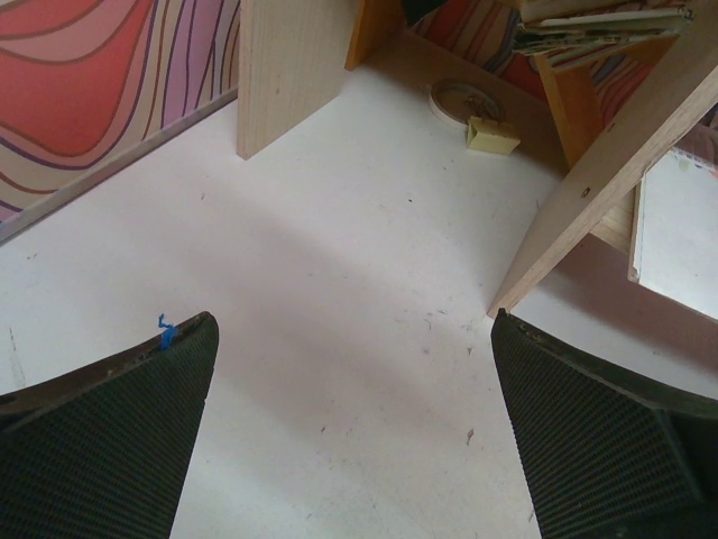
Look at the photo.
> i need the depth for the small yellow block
46.2 cm
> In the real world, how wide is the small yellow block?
3.3 cm
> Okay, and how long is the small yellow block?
5.6 cm
